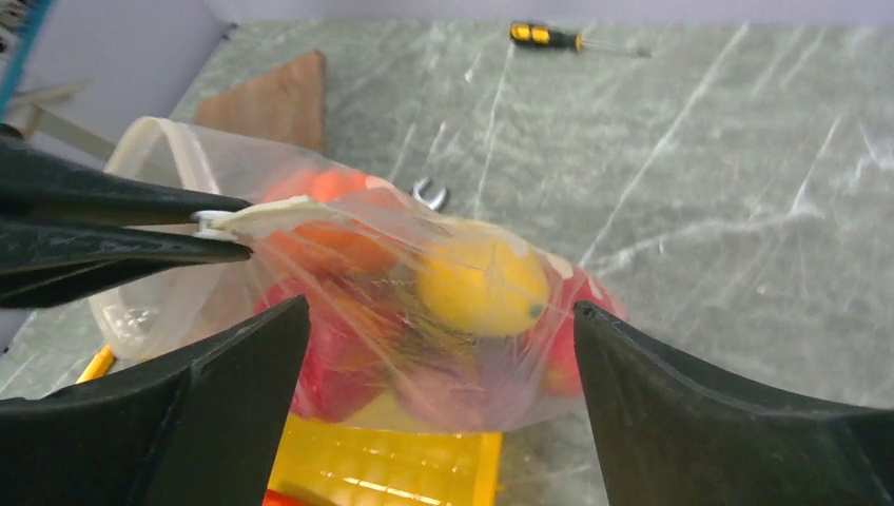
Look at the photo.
### how far in front of the tool tip is the bag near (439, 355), along the approach
Answer in inches. Number only.
0.7

### Are you pointing at the bag closely enough that the miss is under 2 inches?
no

